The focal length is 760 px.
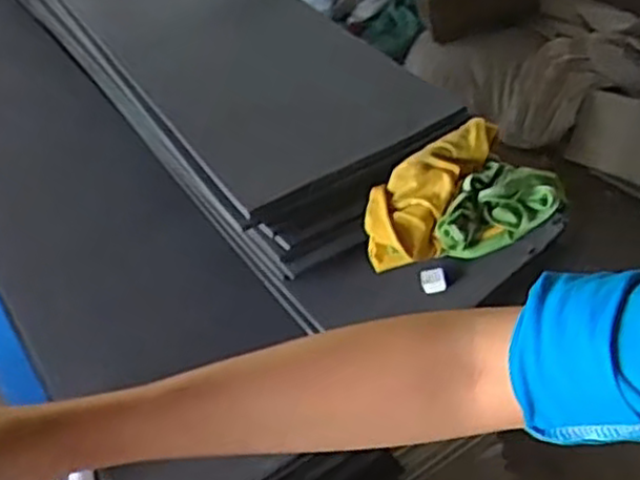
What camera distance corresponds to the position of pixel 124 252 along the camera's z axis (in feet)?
3.788

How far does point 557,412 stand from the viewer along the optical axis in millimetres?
321

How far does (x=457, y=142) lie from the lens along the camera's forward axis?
88.7 cm

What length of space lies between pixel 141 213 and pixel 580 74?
5.034 ft

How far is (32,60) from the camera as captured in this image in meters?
1.414

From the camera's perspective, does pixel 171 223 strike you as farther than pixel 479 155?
Yes

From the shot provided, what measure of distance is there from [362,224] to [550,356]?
58.1 cm

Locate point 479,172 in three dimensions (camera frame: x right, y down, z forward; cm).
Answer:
(18.6, -7.8, 87.6)

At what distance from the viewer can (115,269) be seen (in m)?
1.156

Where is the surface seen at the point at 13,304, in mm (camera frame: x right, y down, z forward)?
(-434, 93, 1120)

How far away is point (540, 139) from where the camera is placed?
7.960ft

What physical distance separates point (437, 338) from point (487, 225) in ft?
1.685

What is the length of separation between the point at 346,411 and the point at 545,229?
1.822 feet

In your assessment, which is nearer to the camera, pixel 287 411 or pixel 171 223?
pixel 287 411

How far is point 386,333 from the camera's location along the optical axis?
1.222 feet

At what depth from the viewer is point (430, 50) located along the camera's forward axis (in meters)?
2.289

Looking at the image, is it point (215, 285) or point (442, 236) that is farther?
point (215, 285)

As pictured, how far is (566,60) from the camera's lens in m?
2.193

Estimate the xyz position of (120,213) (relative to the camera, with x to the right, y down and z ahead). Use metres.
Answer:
(-0.289, -0.037, 1.141)

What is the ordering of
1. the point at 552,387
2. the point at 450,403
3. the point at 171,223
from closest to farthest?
the point at 552,387 < the point at 450,403 < the point at 171,223

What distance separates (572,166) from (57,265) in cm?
150.5

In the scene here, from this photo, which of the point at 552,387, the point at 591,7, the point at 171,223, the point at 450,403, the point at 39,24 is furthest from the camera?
the point at 591,7

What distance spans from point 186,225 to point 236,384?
822 mm
